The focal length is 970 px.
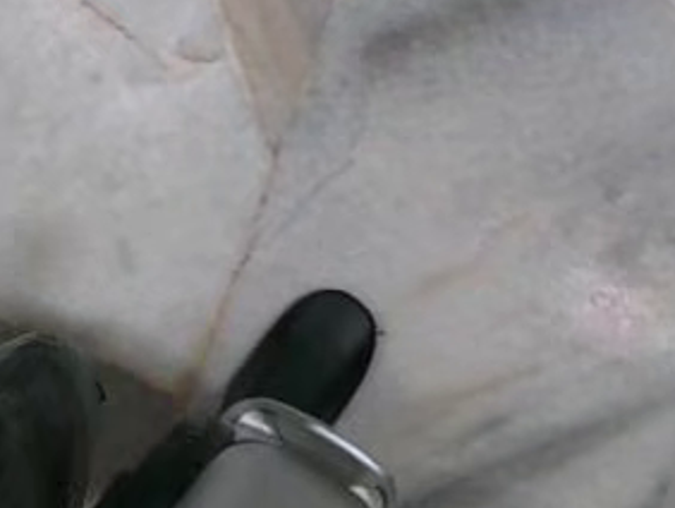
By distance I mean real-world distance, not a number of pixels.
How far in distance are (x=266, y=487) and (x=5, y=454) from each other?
0.166 metres

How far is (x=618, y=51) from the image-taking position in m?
0.624

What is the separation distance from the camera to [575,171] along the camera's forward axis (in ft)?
2.047

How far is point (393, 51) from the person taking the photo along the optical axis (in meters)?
0.624

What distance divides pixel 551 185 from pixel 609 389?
0.449 ft

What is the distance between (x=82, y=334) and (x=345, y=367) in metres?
0.175

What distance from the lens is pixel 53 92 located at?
62.6cm

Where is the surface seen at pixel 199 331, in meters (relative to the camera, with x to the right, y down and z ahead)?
(-0.090, 0.052, 0.625)

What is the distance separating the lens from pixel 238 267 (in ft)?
2.050

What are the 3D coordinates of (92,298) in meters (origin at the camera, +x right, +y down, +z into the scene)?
(-0.160, 0.030, 0.626)

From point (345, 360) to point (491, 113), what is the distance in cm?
18.2

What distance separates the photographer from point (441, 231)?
62.4cm

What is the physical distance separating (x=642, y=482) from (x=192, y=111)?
378 mm

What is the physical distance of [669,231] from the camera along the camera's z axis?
0.624m

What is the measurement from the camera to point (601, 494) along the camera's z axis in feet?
2.050

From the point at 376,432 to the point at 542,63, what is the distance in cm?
25.9

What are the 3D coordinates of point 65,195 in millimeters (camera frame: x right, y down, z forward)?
(-176, -37, 626)

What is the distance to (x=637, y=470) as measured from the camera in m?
0.625
